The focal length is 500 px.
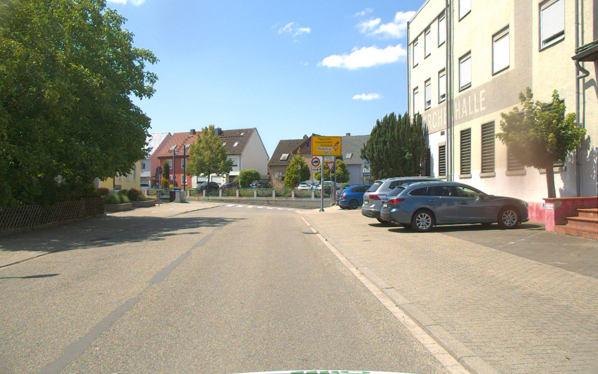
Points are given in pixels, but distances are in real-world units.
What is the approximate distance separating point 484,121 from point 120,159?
16.2 m

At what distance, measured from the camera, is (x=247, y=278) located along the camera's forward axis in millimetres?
8293

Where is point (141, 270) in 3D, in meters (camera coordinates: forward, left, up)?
(9.27, 2.99, -1.52)

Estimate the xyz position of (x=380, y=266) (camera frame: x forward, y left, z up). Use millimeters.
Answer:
(9415, -1430, -1480)

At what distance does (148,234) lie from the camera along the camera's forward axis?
16935 millimetres

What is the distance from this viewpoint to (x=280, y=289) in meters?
7.38

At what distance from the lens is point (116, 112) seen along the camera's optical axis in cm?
2067

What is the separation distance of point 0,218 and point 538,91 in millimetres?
18184

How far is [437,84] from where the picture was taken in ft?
90.7

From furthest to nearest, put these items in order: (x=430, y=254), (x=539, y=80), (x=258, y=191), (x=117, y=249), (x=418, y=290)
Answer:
(x=258, y=191) > (x=539, y=80) > (x=117, y=249) > (x=430, y=254) > (x=418, y=290)

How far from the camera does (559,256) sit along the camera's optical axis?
32.9 ft

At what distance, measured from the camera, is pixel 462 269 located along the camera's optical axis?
8807mm

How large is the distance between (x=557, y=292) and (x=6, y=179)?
634 inches

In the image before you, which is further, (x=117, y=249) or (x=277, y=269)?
(x=117, y=249)

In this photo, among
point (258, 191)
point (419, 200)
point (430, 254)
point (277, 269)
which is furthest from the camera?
point (258, 191)

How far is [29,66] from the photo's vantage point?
15562mm

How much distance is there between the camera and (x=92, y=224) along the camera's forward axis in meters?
20.9

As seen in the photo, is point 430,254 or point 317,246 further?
point 317,246

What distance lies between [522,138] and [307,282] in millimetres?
9601

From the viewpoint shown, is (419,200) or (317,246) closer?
(317,246)

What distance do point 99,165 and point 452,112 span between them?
1670 centimetres

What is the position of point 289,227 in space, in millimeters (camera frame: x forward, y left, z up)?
(18472, 531, -1539)

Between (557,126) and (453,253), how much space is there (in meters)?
6.41
